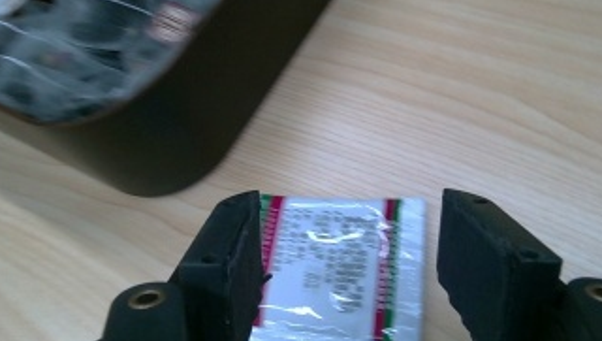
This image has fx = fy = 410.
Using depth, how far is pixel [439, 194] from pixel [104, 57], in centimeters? About 16.2 centimeters
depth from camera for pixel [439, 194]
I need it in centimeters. About 17.6 centimeters
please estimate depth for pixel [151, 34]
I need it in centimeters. About 18.7 centimeters
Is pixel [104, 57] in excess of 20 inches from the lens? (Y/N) N
